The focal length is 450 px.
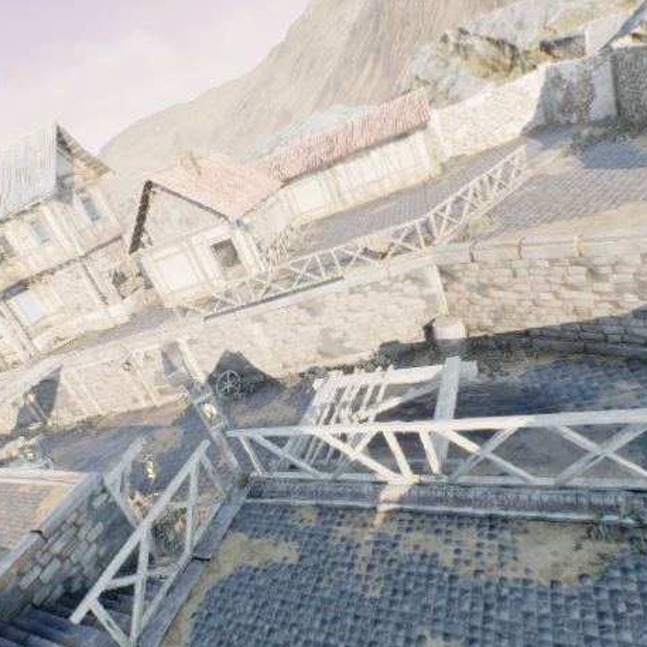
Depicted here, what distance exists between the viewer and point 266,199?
2257 centimetres

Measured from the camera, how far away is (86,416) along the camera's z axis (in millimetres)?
21483

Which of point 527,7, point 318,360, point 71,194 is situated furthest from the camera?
point 527,7

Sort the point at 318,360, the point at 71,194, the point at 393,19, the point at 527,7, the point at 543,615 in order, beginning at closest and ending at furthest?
the point at 543,615
the point at 318,360
the point at 71,194
the point at 527,7
the point at 393,19

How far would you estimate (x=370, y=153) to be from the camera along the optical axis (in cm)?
2611

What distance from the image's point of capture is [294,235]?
24.6 metres

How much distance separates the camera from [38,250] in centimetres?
2134

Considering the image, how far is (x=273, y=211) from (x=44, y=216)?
1110 centimetres

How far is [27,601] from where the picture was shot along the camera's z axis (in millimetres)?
8400

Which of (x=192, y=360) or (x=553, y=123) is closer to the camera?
(x=192, y=360)

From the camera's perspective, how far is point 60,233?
20735mm

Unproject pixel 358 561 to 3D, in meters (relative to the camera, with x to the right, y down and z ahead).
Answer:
(0.41, 3.06, 5.87)

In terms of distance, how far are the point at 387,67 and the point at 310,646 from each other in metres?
70.1

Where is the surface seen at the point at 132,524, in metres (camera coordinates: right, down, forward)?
(-4.82, 5.03, 10.83)

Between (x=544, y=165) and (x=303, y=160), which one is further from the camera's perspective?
(x=303, y=160)

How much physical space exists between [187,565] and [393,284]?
1142 centimetres

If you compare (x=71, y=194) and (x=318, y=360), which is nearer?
(x=318, y=360)

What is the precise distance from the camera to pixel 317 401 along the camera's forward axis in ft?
32.7

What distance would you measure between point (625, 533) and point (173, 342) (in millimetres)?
6038

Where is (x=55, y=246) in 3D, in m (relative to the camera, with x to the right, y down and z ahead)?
(-13.25, -3.80, 21.05)

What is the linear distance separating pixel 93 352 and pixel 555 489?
1918 centimetres

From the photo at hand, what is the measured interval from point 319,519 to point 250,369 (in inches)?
485

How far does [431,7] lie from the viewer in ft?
190
